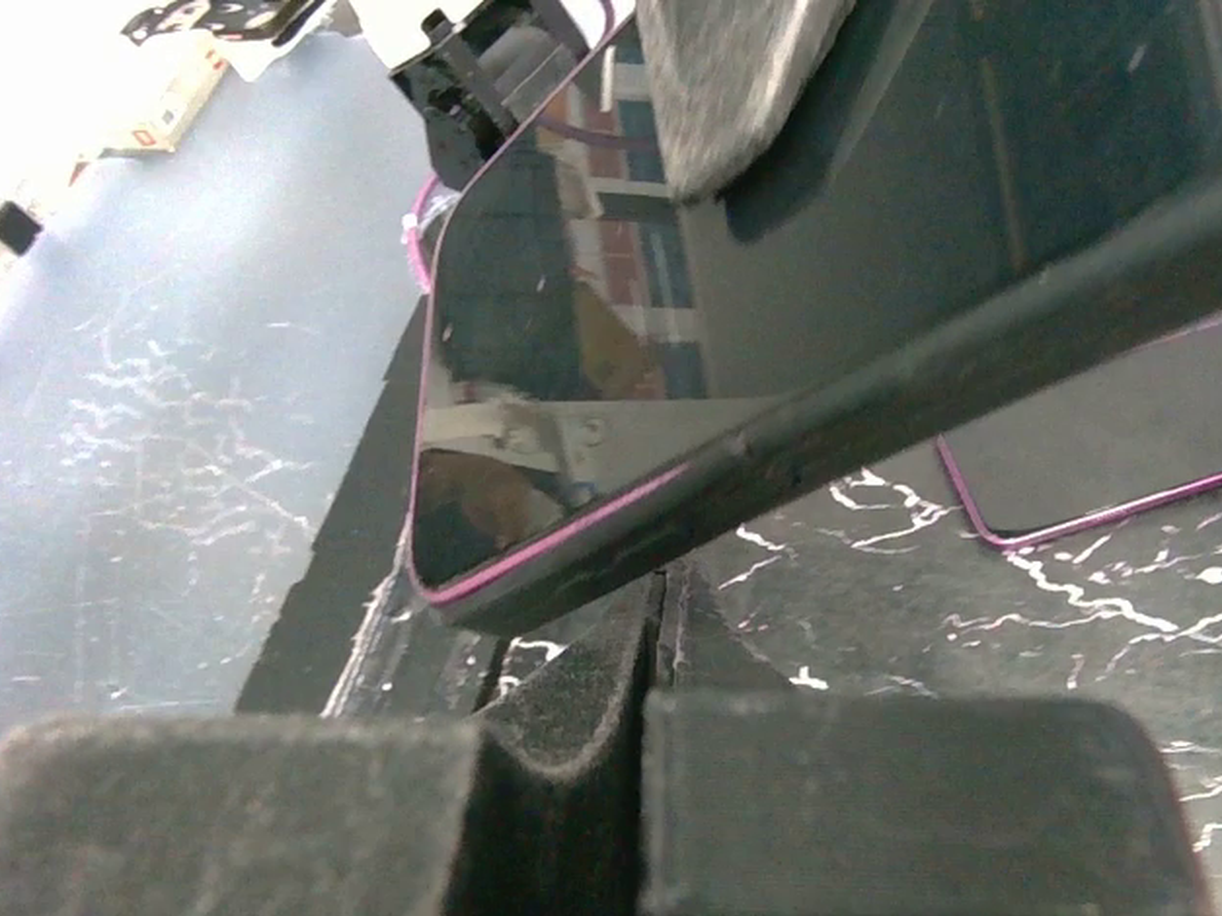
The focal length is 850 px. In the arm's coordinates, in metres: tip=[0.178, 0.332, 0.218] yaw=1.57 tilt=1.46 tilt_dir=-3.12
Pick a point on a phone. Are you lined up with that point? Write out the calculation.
Phone: at (1189, 414)
Spot straight below the gripper: (668, 576)
Offset right in the picture ~ 0.177 m
Offset up in the picture ~ 0.146 m
Picture right, in the arm's axes = (cos(yaw), sin(yaw)) = (cos(1.57), sin(1.57)) = (0.001, 1.000)
Picture up, in the arm's axes = (-sin(yaw), cos(yaw)) = (-1.000, 0.001)
Move = offset right * picture right + offset up * picture up = 0.177 * (0.001, 1.000) + 0.146 * (-1.000, 0.001) = (-0.146, 0.177) m
Goal = tip + move = (0.178, 0.332) + (-0.146, 0.177) = (0.032, 0.509) m
Distance to move = sqrt((-0.146)**2 + 0.177**2) = 0.229 m
Lined up (within 0.02 m)? 0.229 >= 0.02, so no
